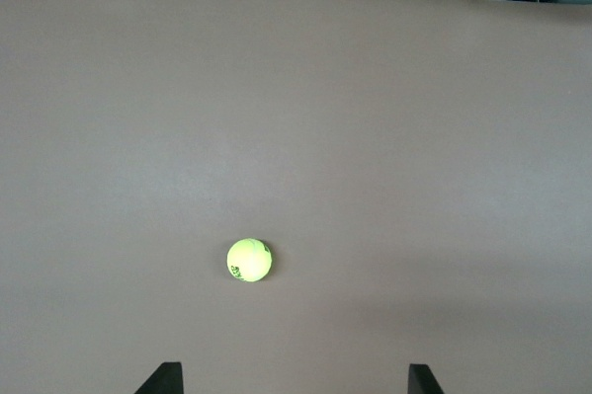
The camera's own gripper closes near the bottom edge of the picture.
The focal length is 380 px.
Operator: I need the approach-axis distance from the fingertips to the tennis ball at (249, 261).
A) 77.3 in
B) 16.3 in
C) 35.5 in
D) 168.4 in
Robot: B)
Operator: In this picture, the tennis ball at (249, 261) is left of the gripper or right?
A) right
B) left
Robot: B)
